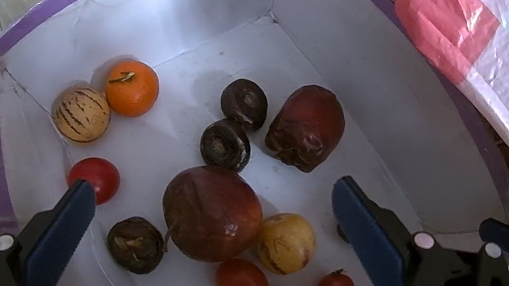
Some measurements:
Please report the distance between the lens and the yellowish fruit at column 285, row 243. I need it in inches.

6.5 inches.

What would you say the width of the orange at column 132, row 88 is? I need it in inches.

1.8 inches.

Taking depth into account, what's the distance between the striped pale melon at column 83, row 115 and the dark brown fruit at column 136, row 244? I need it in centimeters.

9.8 centimeters.

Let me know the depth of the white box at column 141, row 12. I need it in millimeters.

203 millimeters.

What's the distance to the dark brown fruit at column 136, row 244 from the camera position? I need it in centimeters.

17.3 centimeters.

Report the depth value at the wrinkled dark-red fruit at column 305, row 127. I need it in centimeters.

19.1 centimeters.

